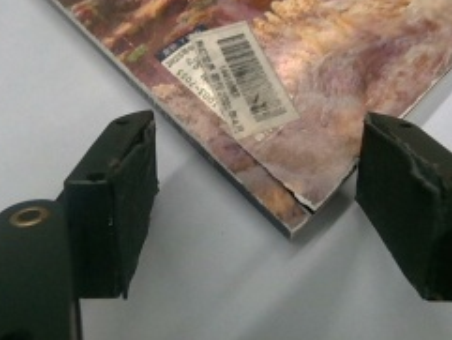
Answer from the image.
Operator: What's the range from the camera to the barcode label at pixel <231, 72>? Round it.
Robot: 12 centimeters.
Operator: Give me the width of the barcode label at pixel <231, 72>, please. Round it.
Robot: 2 centimeters.
